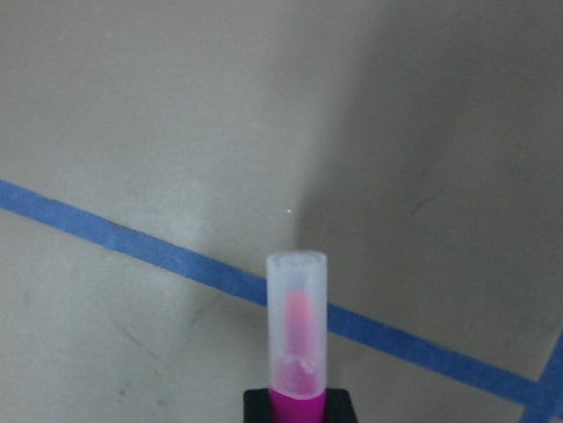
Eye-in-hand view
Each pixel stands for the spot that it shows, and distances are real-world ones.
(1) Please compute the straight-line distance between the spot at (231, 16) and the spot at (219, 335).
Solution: 12.2 cm
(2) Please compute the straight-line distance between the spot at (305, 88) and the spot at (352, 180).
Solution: 3.9 cm
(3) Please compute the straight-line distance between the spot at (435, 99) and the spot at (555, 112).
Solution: 4.5 cm
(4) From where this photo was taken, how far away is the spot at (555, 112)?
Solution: 20.8 cm
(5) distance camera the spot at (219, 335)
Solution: 21.2 cm
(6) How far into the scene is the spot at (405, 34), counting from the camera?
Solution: 20.4 cm
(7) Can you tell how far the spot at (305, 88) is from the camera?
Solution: 20.4 cm
